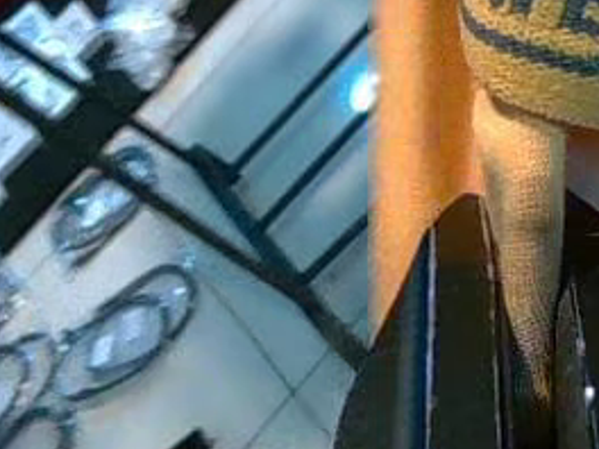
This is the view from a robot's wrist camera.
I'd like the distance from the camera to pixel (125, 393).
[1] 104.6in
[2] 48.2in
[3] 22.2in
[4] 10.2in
2

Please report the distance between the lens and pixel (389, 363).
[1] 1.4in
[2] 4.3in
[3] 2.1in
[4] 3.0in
4

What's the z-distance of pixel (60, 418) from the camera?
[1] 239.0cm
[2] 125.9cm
2

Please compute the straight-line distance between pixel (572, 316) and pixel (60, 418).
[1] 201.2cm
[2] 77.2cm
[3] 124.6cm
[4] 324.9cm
3

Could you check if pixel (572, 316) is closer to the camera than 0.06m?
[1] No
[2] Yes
1

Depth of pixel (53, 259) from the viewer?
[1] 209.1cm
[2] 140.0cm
2

